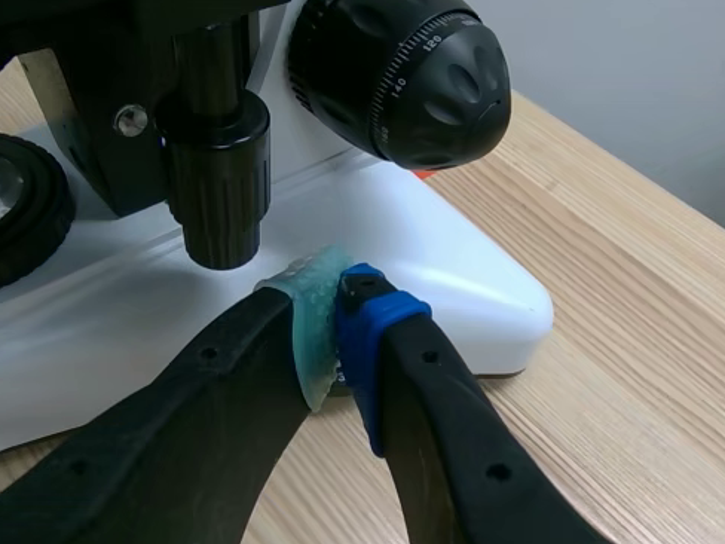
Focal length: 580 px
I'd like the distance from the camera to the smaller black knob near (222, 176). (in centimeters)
14.8 centimeters
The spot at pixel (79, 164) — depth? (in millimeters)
200 millimeters
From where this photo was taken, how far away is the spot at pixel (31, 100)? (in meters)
0.351 meters
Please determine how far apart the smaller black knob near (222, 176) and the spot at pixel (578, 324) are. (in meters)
0.202 meters
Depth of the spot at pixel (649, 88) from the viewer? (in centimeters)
98.9 centimeters
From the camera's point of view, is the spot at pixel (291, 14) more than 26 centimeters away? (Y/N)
N
